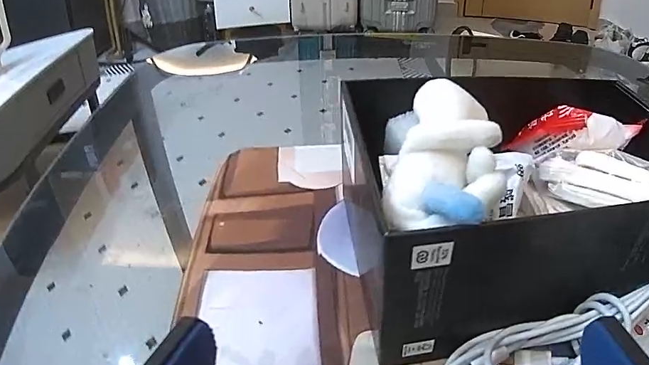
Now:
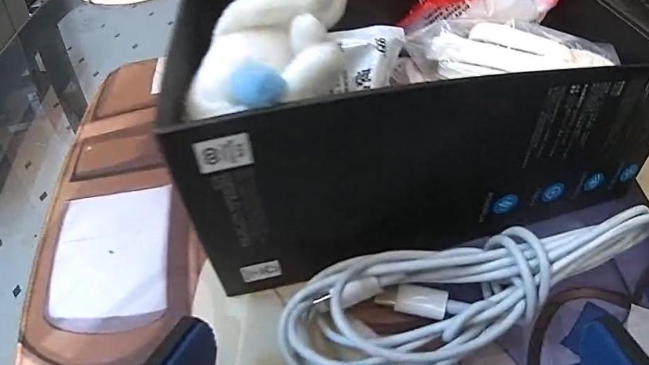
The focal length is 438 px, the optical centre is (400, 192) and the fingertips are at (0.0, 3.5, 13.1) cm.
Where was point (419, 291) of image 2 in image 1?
[528, 354]
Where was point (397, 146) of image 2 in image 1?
[546, 254]
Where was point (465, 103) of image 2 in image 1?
[593, 224]
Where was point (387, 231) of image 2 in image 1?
[519, 315]
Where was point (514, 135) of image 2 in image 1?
[620, 247]
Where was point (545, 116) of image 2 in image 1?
[643, 234]
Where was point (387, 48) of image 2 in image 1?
[524, 172]
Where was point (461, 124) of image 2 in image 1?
[590, 240]
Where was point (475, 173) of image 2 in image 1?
[589, 276]
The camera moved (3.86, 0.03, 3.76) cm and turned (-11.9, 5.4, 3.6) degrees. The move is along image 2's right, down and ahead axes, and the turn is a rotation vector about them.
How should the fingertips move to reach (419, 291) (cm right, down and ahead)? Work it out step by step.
In image 1: (528, 354)
Lens distortion: too large to triangulate
Estimated depth ≈ 13.7 cm
Right of the camera = (x - centre x) · depth / focal length = (419 - 400) · 13.7 / 438 = 0.6 cm
Down from the camera = (y - centre y) · depth / focal length = (291 - 192) · 13.7 / 438 = 3.1 cm
From the fingertips = (right, down, depth) - fingertips = (0.6, 3.1, 13.7) - (0.0, 3.5, 13.1) = (0.6, -0.4, 0.6) cm
Between the fingers? maybe
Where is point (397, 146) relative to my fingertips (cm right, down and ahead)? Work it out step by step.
In image 1: (546, 254)
Lens distortion: too large to triangulate
Estimated depth ≈ 11.4 cm
Right of the camera = (x - centre x) · depth / focal length = (397 - 400) · 11.4 / 438 = -0.1 cm
Down from the camera = (y - centre y) · depth / focal length = (146 - 192) · 11.4 / 438 = -1.2 cm
From the fingertips = (right, down, depth) - fingertips = (-0.1, -1.2, 11.4) - (0.0, 3.5, 13.1) = (-0.1, -4.7, -1.7) cm
Between the fingers? no
